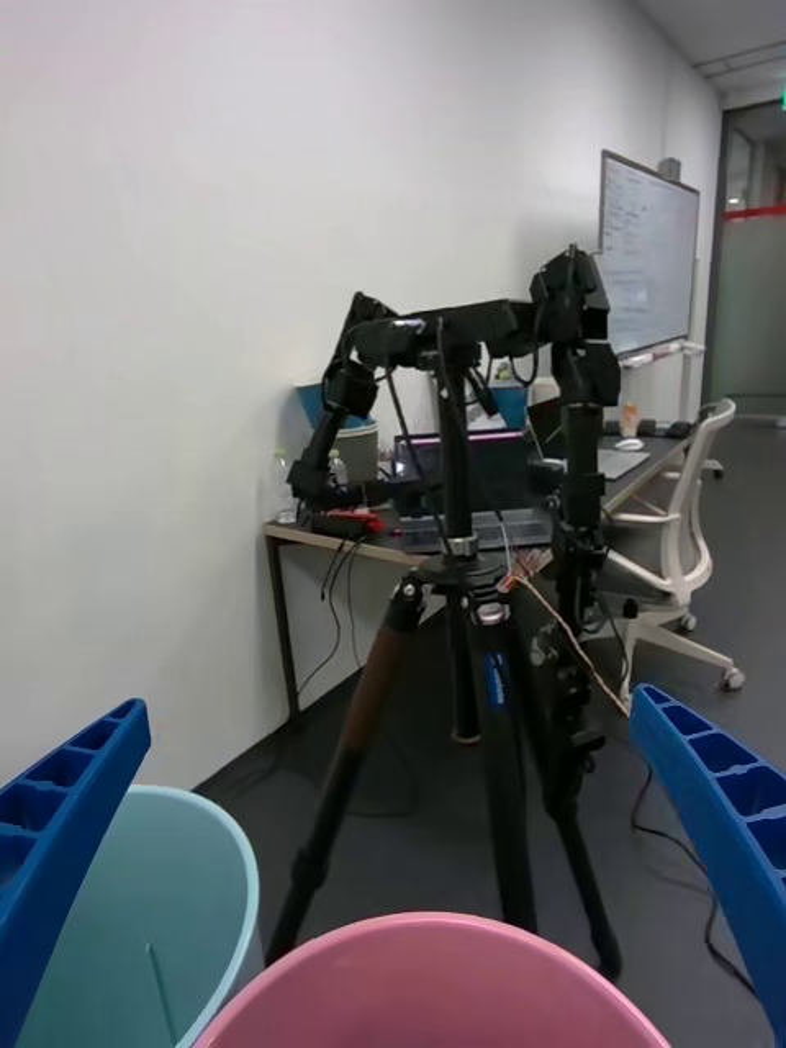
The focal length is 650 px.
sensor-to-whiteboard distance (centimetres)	332.7
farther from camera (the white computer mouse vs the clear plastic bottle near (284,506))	white computer mouse
